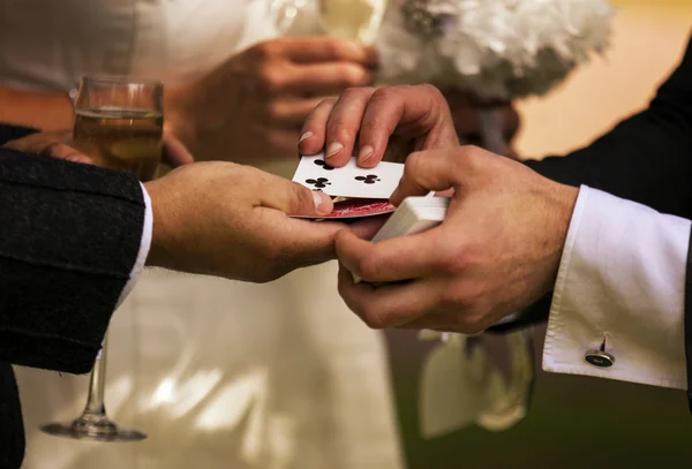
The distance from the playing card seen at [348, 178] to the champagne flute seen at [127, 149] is 0.17 m.
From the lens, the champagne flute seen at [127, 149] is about 1.02 m away.
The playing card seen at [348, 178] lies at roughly 0.93 m from the camera.
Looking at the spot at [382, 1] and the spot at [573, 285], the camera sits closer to the spot at [573, 285].
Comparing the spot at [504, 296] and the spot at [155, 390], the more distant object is the spot at [155, 390].
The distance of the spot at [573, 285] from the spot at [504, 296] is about 0.05 m.
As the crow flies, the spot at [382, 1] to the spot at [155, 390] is 0.37 m.
